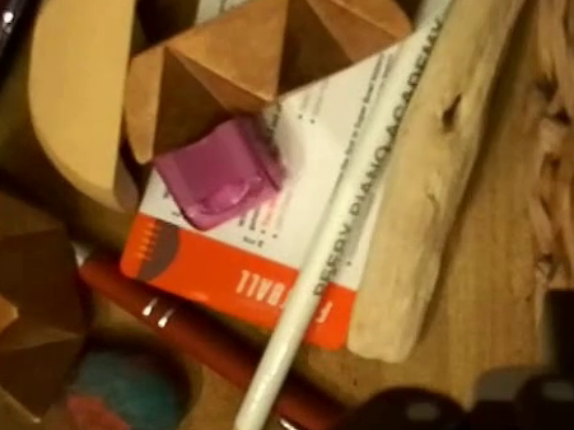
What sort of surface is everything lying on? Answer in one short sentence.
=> The things are lying on a brown wooden surface.
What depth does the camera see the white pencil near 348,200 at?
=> The camera is 243 millimeters from the white pencil near 348,200.
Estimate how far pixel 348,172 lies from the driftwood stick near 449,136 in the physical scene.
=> roughly 28 millimeters
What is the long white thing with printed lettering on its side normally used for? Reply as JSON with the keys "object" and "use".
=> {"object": "pencil", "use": "writing or drawing"}
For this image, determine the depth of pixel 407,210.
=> I'd estimate 241 millimeters.
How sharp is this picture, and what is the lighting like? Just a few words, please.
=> Slightly blurry, with warm, dim lighting
